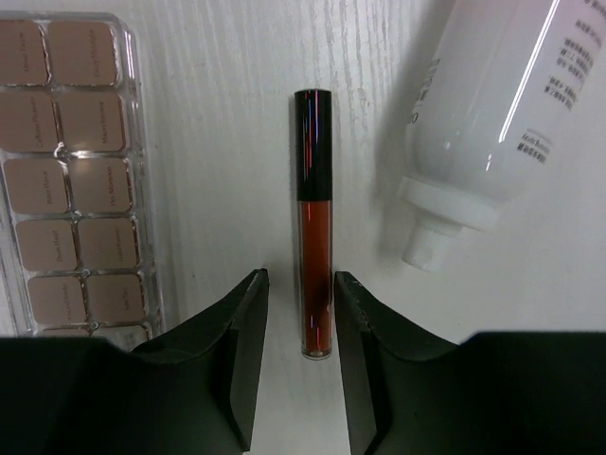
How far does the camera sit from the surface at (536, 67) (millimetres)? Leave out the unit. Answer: 98
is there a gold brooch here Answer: no
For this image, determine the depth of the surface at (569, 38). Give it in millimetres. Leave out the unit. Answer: 96
